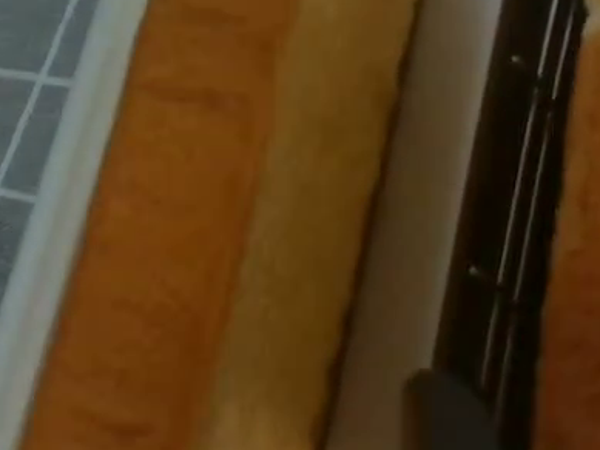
viewer distance to point (91, 379) (centimetres): 13
viewer distance to point (145, 119) (centimetres): 14
viewer distance to point (375, 25) (centimetres): 17
viewer distance to point (301, 398) (centimetres): 16
viewer distance to point (136, 367) (centimetres): 13
viewer distance to point (574, 399) (centimetres): 13
camera-to-point (193, 122) distance (centimetres): 14
